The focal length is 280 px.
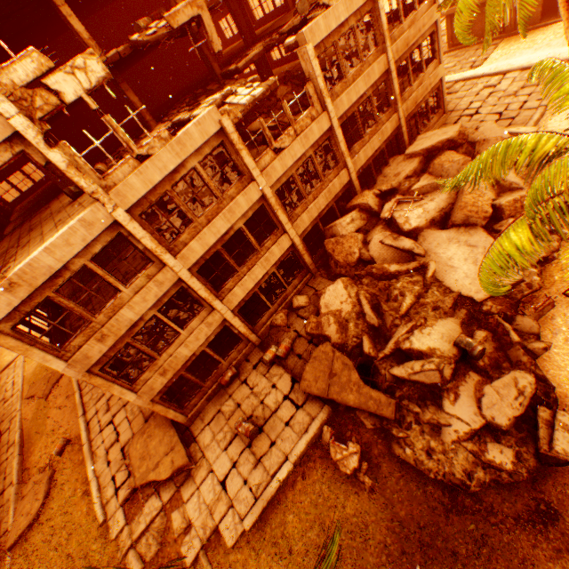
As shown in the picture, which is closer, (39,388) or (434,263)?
(434,263)

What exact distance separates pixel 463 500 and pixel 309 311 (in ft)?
29.2

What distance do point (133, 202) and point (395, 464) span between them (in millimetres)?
12475

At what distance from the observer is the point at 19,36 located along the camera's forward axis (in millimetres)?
13438

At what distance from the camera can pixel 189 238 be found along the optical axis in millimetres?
11086

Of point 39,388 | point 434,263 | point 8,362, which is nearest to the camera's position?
point 434,263

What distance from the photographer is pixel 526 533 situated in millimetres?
7543

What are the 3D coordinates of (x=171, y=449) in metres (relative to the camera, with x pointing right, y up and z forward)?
(-5.11, -7.44, 12.84)

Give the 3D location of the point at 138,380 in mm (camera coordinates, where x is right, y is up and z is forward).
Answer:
(-5936, -3915, 11547)

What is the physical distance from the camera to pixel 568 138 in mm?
5102

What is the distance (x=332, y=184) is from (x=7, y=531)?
25.8 metres

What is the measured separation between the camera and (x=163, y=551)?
11.2 m

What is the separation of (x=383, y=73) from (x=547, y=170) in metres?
14.1

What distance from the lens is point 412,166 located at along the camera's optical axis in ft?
51.2

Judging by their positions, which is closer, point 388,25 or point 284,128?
point 284,128

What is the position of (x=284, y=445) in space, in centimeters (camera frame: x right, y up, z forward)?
(-2, -627, 1106)

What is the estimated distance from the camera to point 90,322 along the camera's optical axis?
9836mm

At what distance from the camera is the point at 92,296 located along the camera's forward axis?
12.5 m

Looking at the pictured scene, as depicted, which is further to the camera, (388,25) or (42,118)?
(388,25)

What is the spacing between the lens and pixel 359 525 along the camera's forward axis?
8891mm

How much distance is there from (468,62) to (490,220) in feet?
70.3

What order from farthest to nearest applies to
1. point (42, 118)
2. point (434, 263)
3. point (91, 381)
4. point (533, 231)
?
point (434, 263), point (91, 381), point (42, 118), point (533, 231)

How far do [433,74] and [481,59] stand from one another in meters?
11.1
